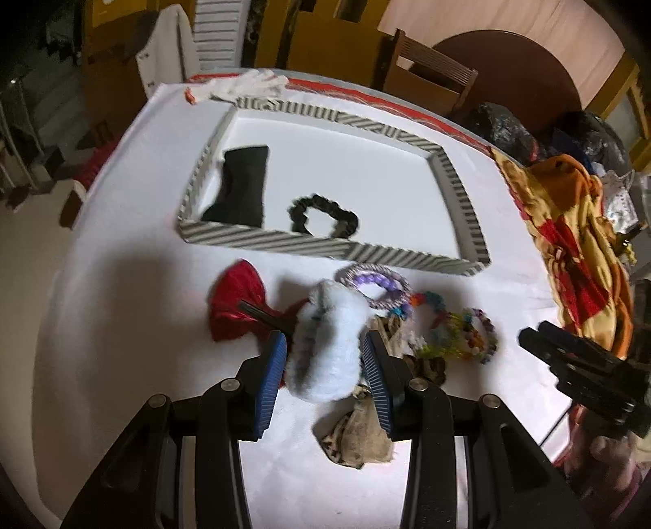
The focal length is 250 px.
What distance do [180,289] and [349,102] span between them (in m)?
0.44

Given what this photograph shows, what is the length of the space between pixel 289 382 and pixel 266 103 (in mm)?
340

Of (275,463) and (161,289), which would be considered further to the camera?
(161,289)

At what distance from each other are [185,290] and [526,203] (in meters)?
0.68

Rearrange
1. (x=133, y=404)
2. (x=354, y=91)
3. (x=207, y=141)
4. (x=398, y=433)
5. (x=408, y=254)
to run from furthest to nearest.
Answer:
(x=354, y=91), (x=207, y=141), (x=408, y=254), (x=133, y=404), (x=398, y=433)

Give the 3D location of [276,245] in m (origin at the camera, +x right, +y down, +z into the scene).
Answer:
(-0.043, -0.024, 0.211)

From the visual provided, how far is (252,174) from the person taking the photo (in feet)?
0.70

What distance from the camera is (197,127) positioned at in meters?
0.27

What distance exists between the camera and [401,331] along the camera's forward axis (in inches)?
6.64

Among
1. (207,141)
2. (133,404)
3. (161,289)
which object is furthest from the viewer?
(207,141)

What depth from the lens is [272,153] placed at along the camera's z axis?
278mm

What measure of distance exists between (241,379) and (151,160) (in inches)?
11.87

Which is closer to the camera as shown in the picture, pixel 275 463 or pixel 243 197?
pixel 275 463

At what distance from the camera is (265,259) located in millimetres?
219

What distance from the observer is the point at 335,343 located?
0.15 m

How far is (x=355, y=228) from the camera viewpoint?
24.4 cm

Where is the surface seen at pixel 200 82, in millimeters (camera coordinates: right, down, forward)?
(-244, -370, 333)

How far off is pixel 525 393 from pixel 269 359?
0.35 metres

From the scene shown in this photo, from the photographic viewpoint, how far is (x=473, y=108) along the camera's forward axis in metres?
0.69

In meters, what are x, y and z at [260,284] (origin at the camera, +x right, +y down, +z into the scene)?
(-0.053, 0.009, 0.197)

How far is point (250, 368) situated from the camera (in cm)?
8.6

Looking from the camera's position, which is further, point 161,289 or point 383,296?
point 383,296

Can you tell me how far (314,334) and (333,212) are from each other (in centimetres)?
14.2
